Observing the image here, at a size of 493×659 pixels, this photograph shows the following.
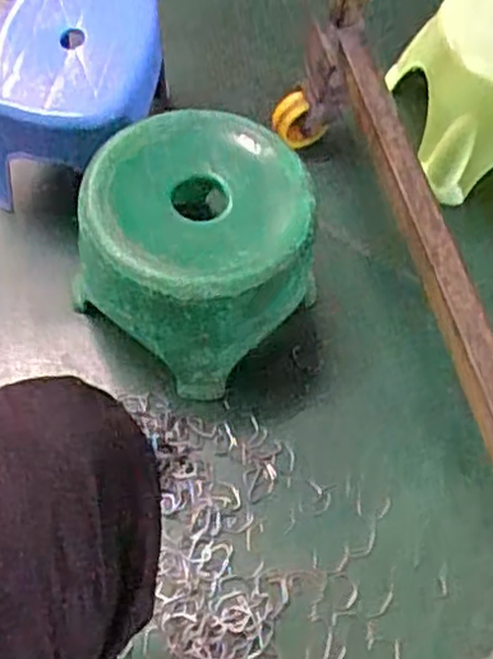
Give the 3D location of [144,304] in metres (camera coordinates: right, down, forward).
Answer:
(-0.088, -0.021, 0.670)

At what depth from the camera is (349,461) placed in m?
0.750

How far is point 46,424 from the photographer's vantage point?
1.308 feet

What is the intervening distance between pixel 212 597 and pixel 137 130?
1.402 feet

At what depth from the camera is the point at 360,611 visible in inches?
26.90

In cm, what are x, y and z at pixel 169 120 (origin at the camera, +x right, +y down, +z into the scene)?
(-7.3, -19.6, 73.3)

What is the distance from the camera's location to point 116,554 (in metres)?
0.397

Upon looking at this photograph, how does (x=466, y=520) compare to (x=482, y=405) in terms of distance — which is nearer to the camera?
(x=482, y=405)

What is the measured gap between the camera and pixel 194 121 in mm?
726

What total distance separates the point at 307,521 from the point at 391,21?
2.867ft

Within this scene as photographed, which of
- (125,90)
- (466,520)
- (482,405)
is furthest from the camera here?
(125,90)

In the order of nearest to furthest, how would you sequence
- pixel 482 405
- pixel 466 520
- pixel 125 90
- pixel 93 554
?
1. pixel 93 554
2. pixel 482 405
3. pixel 466 520
4. pixel 125 90

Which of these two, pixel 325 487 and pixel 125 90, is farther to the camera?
pixel 125 90

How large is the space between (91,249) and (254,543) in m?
0.299

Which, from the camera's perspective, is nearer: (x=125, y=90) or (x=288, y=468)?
(x=288, y=468)

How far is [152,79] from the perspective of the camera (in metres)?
1.018

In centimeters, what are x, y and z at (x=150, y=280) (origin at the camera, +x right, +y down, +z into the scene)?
(-8.2, -4.2, 65.8)

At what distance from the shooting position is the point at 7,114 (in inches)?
28.99

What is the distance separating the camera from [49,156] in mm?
786

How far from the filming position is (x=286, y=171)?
738 millimetres

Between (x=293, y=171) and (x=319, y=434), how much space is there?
254 mm

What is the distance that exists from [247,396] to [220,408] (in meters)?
0.029

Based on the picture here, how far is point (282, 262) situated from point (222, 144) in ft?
0.446
